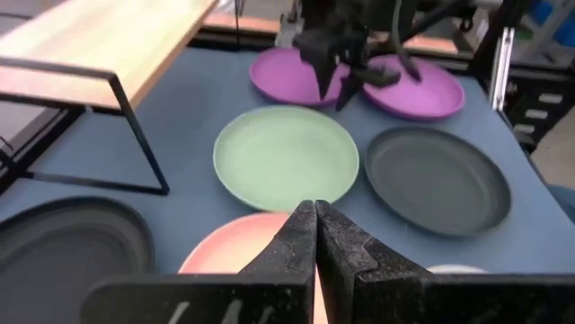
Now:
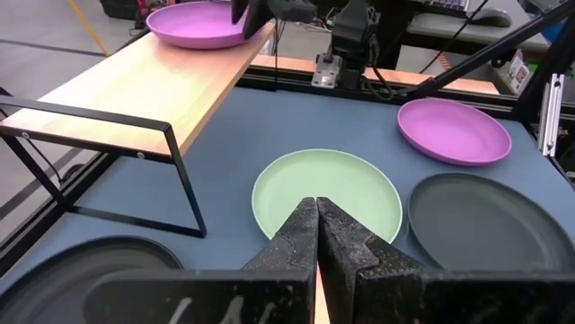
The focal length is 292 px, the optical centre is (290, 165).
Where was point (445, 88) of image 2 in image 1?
[407, 46]
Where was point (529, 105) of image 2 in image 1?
[483, 62]
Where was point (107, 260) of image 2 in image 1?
[67, 221]
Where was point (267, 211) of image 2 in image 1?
[231, 169]
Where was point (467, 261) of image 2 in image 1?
[417, 204]
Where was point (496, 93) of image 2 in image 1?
[454, 50]
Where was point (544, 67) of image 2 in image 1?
[496, 23]
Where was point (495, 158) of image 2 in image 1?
[449, 112]
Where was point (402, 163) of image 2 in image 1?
[363, 119]
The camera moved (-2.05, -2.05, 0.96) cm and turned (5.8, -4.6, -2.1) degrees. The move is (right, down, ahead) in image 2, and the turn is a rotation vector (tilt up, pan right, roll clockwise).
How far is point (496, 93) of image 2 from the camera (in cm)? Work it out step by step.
In image 1: (454, 50)
Lens distortion: small
Without the rotation = (454, 50) rotated by (-5.8, 4.6, 2.1) degrees = (484, 85)
Shift in x = 484 - 496 = -12 px
Pixels from centre = 484 - 290 = 194 px
Depth = (focal length * move right - pixels from centre * move ahead) / shift = (292 * (-2.05) - 194 * 0.96) / (-12) = (-598.6 - 186.24) / (-12) = -784.84 / (-12) = 65.4 cm
